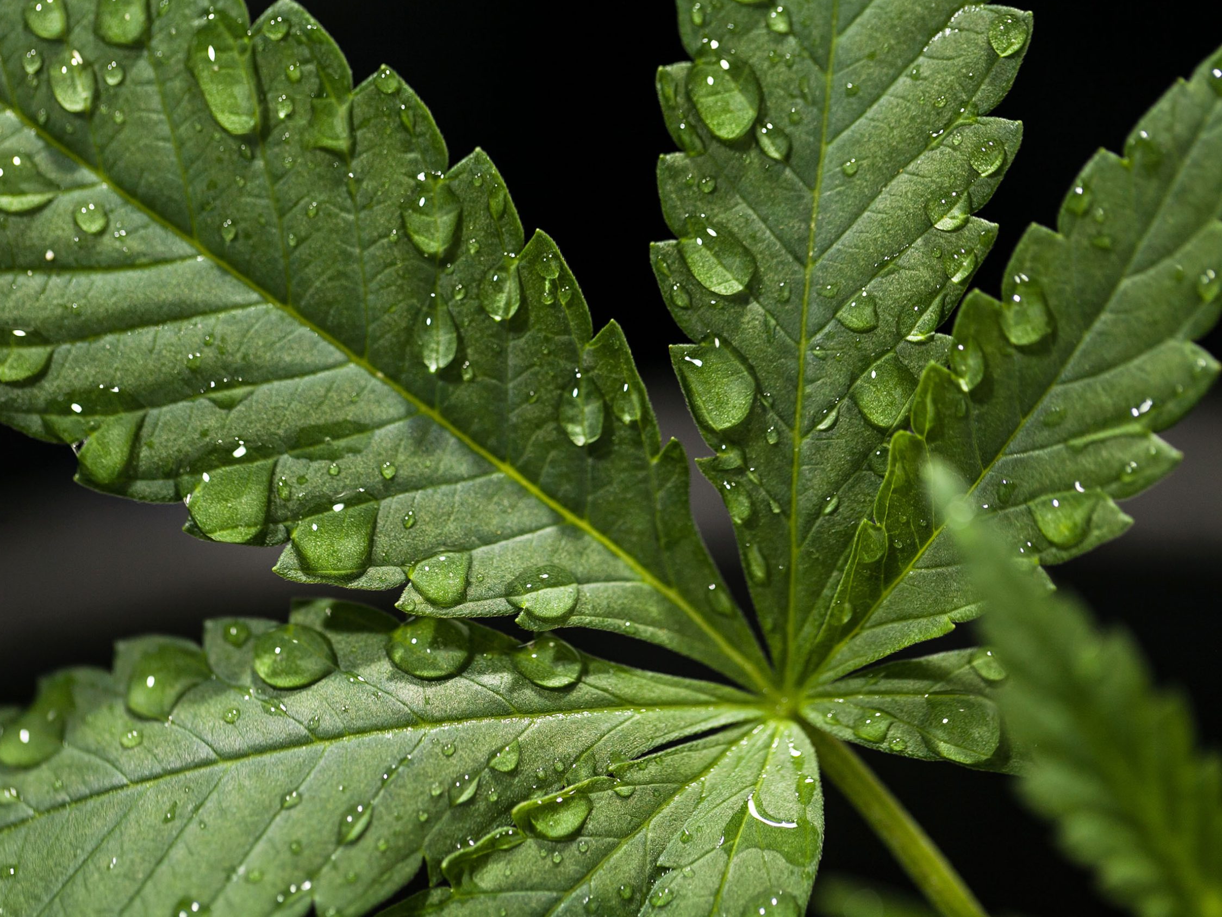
Operator: How far from the camera would you say the leaf midrib at (356, 359) is, in inches? Digits only.
Robot: 3.5
Operator: How far from the camera would you say the spot at pixel (485, 545) is, in inches? Digits only.
Robot: 3.5
Operator: please estimate depth for the large water droplet at (226, 73)
Use inches. Digits only.
Robot: 3.4
Operator: What's the camera depth reading for the spot at pixel (934, 402), in inches? Digits only.
Robot: 3.3
Operator: Tell me the distance between the leaf midrib at (356, 359) and the large water droplet at (226, 73). Use inches. Digits only.
Robot: 0.7
